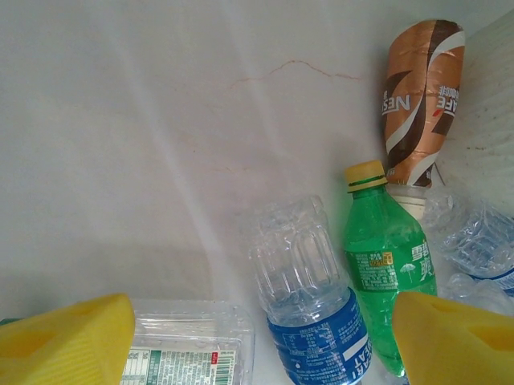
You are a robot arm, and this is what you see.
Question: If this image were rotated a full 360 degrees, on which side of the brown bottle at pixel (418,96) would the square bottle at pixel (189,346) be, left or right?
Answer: left

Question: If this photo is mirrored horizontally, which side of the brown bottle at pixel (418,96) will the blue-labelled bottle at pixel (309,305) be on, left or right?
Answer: right

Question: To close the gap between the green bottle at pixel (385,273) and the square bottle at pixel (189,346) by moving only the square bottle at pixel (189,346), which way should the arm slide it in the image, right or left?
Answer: right

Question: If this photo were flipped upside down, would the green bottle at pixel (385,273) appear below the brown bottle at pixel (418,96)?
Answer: no

